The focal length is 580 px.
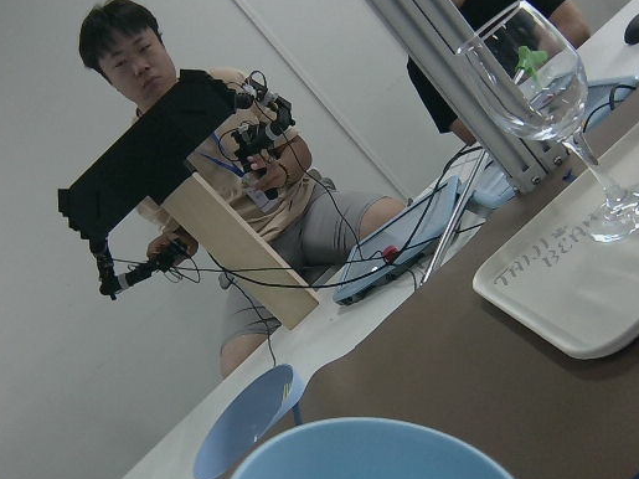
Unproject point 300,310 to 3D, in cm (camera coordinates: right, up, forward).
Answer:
(-4.1, -15.9, 127.6)

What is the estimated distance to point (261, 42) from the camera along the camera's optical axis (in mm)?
2423

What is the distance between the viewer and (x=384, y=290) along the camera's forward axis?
1053 millimetres

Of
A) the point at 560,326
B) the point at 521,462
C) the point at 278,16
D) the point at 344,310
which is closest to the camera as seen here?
the point at 521,462

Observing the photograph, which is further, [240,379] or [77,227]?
[240,379]

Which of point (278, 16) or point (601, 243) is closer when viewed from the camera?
point (601, 243)

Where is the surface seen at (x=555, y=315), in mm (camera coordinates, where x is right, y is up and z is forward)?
(182, -59, 443)

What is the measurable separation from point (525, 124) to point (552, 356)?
17.8cm

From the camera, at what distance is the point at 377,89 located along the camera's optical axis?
2527mm

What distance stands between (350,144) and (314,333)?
60.34 inches

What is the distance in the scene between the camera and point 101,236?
1227 mm

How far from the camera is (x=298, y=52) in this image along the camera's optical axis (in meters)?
2.453

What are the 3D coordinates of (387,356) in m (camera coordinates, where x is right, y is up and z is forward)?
(0.072, -0.123, 0.601)

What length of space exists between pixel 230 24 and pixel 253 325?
1.446 meters

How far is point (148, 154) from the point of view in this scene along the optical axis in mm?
1191

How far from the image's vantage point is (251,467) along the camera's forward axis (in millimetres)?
197

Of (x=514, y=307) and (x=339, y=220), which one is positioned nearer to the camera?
(x=514, y=307)

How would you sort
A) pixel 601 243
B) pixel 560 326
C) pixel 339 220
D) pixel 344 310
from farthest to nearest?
pixel 339 220
pixel 344 310
pixel 601 243
pixel 560 326

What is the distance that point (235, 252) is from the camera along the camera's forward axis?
124.8 cm

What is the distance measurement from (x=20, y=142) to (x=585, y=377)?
7.986 ft

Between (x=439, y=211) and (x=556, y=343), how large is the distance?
2.264ft

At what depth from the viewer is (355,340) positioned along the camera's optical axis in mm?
973

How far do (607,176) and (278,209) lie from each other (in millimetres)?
1231
